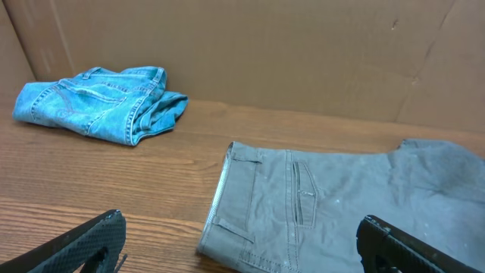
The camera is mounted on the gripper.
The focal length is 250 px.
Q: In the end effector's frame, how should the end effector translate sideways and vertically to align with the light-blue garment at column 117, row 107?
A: Left: 22.7 cm / down: 7.3 cm
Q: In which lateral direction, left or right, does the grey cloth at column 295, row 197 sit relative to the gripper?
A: Right
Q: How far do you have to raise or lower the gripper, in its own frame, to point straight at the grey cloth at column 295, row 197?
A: Down: 15.6 cm
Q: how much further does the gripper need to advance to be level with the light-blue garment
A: 34.7 cm
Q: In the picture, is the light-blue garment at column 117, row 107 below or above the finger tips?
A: Above
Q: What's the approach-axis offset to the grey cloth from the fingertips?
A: 20.3 cm
